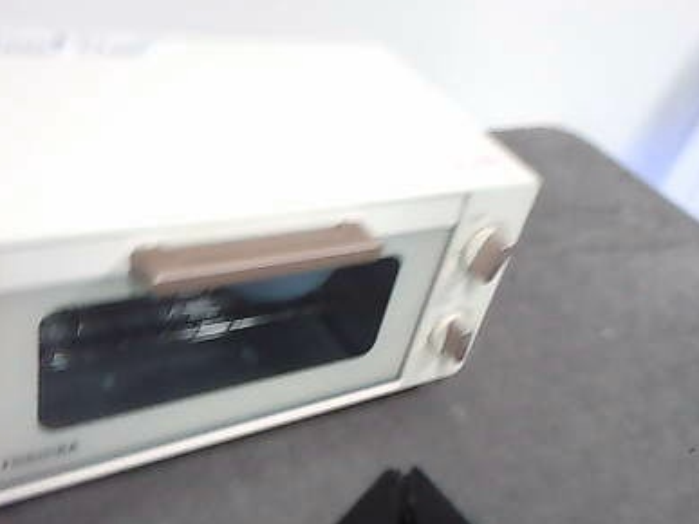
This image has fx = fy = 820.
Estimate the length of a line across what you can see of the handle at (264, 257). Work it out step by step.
Real size ≈ 13.2 cm
Edges: (133, 274), (380, 243)
Size in the image = √((380 − 133)² + (274 − 243)²) = 249 px
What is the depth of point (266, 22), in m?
0.773
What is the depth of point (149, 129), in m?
0.450
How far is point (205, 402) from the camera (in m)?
0.509
